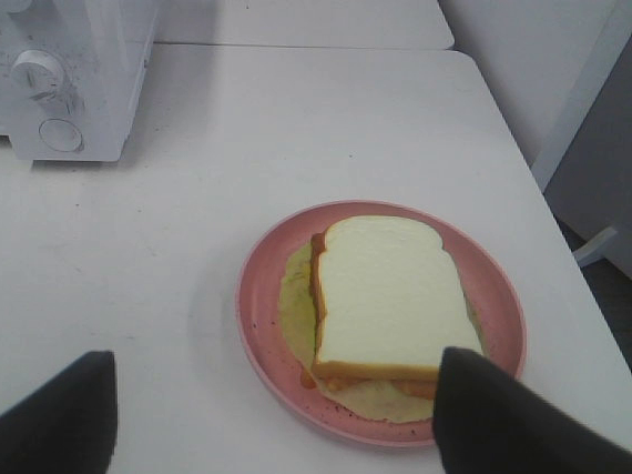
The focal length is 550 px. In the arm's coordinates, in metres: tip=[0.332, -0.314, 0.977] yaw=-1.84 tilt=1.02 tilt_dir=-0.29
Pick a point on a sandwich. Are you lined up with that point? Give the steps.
Sandwich: pixel (387, 299)
Going straight down, the gripper lands: below the image
Gap right in the image ≈ 0.089 m
Gap up in the image ≈ 0.152 m
Image right, in the arm's axes = (cos(yaw), sin(yaw)) = (cos(-1.84), sin(-1.84)) = (-0.266, -0.964)
Image up, in the arm's axes = (-sin(yaw), cos(yaw)) = (0.964, -0.266)
Move = gap right * image right + gap up * image up = 0.089 * (-0.266, -0.964) + 0.152 * (0.964, -0.266) = (0.123, -0.126) m
New position = tip + move = (0.332, -0.314) + (0.123, -0.126) = (0.455, -0.440) m
Length of the move = sqrt(0.123^2 + (-0.126)^2) = 0.176 m
Lined up (within 0.02 m)? 0.176 >= 0.02, so no
